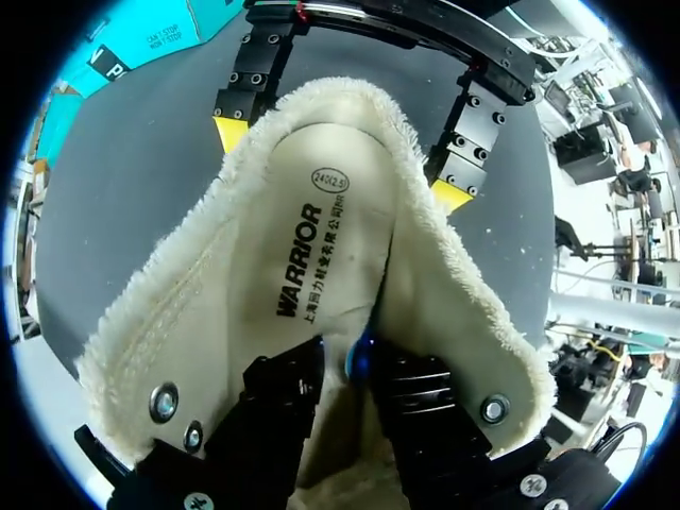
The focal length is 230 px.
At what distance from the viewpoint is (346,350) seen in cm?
10.1

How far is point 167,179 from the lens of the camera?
0.338ft

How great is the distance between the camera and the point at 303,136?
0.094 metres

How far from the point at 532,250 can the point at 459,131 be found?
14.3 centimetres

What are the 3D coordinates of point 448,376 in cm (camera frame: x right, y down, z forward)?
(3.7, 4.1, 6.7)

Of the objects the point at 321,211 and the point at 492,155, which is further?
the point at 492,155

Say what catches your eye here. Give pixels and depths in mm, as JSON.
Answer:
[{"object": "printed insole", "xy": [320, 243], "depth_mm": 100}]

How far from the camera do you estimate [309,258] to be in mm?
99

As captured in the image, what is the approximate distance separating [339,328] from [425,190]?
7.1 centimetres

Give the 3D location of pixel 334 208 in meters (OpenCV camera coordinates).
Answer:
(-0.005, -0.024, 0.100)

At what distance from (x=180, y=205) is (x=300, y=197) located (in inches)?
3.16

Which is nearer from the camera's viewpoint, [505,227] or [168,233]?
[168,233]

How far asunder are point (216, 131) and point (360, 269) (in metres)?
0.124

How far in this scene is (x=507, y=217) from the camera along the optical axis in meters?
0.137

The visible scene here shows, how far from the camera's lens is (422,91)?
12.7cm

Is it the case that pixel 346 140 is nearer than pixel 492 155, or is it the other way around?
pixel 346 140

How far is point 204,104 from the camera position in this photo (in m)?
0.104

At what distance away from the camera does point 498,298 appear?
0.449ft
